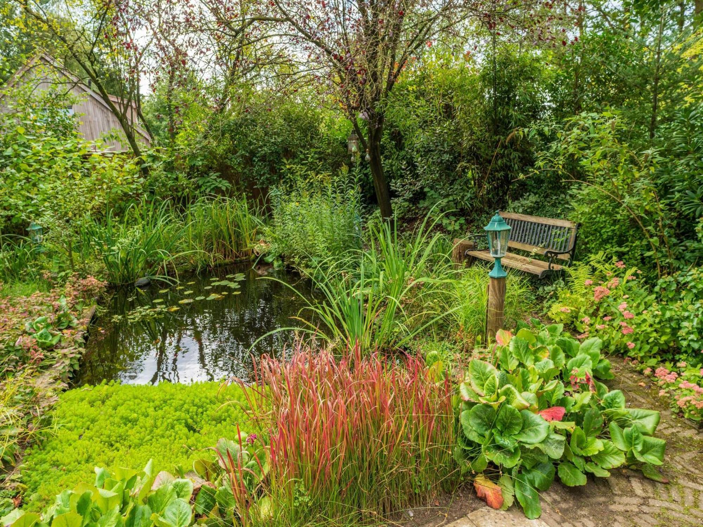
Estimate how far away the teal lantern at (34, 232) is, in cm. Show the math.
Opposite edges: (34, 222), (34, 243)
True size ≈ 27.4 cm
Size in the image = 243 - 222 = 21 px
Focal length ≈ 420 px
Depth = focal length · true size / size in the image = 420 · 27.4 / 21 = 548.0 cm
